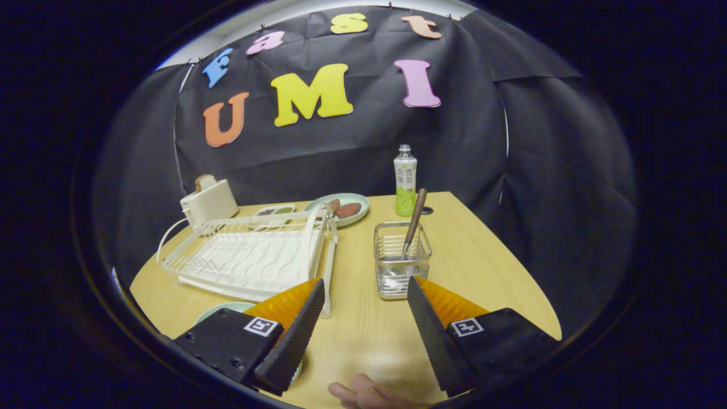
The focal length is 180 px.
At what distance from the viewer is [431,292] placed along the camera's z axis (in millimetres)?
111

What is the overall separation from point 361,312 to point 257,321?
0.21 metres

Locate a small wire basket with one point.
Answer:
(397, 261)

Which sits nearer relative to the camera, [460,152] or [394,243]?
[394,243]

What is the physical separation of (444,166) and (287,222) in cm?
66.1

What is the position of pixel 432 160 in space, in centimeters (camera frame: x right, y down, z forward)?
(26.8, -23.5, 71.4)

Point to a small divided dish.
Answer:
(275, 210)

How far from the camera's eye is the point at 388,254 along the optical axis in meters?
0.34

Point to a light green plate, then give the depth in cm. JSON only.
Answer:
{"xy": [239, 307], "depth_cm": 19.2}

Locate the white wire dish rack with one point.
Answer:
(250,255)

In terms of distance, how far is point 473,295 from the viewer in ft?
0.74

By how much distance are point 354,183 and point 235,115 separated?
2.364 feet

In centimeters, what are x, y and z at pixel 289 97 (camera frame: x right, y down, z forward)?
(-33.5, -54.6, 58.0)

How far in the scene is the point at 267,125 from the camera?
2.054 ft

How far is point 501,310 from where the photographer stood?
2.52 inches

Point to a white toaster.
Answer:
(209, 201)

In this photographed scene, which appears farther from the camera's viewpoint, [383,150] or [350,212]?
[383,150]

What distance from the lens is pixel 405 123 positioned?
65.0 cm

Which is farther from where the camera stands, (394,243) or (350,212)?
(350,212)

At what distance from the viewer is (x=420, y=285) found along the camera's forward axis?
0.406 ft

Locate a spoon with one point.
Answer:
[413, 222]

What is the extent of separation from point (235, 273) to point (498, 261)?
535 mm

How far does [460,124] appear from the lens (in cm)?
64.1
